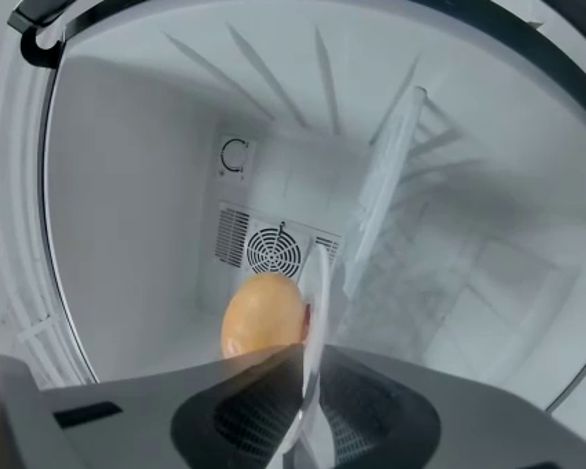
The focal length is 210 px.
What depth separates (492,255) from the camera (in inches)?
7.05

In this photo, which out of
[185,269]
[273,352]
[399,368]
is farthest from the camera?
[185,269]

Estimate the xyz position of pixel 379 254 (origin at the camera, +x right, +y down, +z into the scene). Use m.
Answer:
(0.120, 0.028, 0.273)

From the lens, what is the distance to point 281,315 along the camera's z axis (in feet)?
0.466

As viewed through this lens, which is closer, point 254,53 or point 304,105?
point 254,53

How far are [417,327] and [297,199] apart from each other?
268 millimetres

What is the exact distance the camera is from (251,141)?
27.4 centimetres

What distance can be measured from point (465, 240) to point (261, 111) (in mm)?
301

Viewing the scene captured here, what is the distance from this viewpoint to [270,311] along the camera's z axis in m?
0.142

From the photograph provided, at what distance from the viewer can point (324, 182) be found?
0.266 m

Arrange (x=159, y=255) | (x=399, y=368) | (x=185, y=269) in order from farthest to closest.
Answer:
1. (x=185, y=269)
2. (x=159, y=255)
3. (x=399, y=368)

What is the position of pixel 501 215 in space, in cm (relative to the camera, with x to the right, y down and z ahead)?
(22.8, -2.3, 16.6)

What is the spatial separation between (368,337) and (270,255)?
20.8 centimetres

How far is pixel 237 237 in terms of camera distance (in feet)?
1.030

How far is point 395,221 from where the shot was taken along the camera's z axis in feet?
0.846

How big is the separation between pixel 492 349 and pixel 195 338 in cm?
41.2

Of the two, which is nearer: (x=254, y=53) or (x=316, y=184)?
(x=254, y=53)

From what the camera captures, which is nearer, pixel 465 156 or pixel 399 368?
pixel 399 368

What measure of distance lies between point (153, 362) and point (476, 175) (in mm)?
450

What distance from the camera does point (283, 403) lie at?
8.7 cm

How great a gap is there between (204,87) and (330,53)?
0.451 ft

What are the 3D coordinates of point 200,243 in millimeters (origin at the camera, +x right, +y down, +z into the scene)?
(-153, 14, 332)

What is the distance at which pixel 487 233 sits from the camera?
0.196 meters
